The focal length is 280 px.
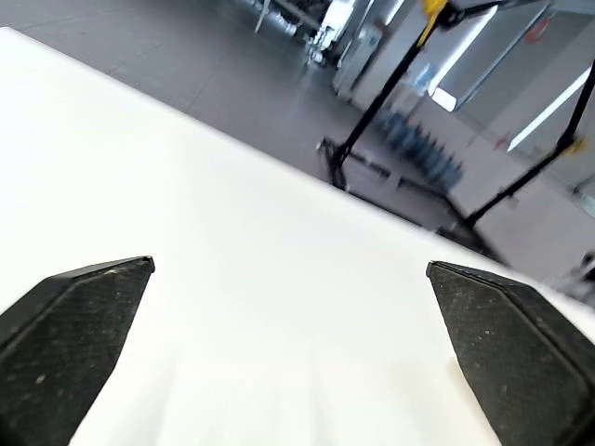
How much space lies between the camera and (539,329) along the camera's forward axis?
5.7cm

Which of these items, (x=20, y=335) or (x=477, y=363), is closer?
(x=20, y=335)

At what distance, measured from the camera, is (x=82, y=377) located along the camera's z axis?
0.066 metres

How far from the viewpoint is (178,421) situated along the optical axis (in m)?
0.171

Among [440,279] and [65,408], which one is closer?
[65,408]

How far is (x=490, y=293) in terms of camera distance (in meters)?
0.067

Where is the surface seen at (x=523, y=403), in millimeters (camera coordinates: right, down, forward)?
(47, 33, 58)

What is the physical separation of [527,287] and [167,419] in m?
0.192

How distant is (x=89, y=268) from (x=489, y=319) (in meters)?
0.102

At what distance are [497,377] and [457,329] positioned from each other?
1.7 centimetres

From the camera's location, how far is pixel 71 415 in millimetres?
62

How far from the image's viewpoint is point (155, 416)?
0.547 ft

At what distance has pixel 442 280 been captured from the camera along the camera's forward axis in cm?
8.8

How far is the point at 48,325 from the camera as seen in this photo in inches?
2.26

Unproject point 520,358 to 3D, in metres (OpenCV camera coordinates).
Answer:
(0.048, 0.024, 0.060)

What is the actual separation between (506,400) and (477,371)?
1.0 centimetres

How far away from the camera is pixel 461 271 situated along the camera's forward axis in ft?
0.259

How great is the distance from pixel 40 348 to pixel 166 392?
14.7 centimetres

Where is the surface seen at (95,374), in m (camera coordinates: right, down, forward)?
(-0.050, 0.033, 0.070)
